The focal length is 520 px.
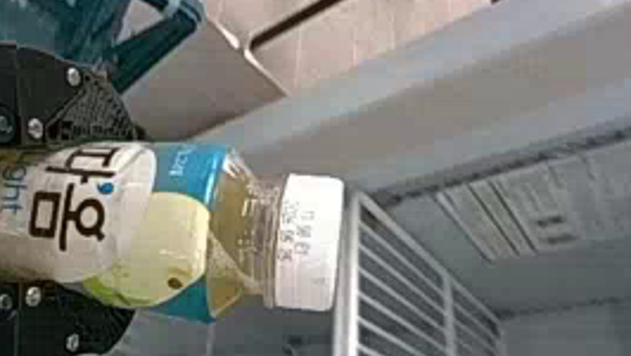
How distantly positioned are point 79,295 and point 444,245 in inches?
13.74

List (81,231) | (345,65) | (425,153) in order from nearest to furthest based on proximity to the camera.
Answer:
(81,231)
(425,153)
(345,65)

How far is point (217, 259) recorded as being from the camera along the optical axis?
0.138 m

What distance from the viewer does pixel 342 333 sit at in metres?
0.301

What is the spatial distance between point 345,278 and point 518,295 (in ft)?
0.939

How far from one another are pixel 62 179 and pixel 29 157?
0.052ft

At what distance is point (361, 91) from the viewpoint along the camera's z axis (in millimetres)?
309

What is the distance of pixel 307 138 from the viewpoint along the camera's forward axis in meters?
0.329

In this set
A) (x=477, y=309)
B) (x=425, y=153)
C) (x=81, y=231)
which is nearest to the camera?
(x=81, y=231)

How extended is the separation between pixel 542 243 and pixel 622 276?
0.111 meters

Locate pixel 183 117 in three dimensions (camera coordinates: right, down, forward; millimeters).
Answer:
(-374, -170, 1463)

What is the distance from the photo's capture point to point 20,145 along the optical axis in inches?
5.42

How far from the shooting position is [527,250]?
440mm

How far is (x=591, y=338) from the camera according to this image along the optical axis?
0.536 metres

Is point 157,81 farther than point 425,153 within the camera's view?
Yes

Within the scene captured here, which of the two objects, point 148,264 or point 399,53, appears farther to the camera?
point 399,53

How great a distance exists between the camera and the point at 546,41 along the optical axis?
258mm

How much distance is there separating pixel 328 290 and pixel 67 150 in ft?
0.278

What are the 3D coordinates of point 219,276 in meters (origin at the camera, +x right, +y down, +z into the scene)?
(-0.026, 0.027, 0.139)

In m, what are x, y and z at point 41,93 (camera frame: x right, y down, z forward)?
(-0.074, -0.023, 0.138)

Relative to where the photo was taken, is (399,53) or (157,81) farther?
(157,81)

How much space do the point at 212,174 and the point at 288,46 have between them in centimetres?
138.3

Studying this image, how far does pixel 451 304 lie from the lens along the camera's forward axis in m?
0.454
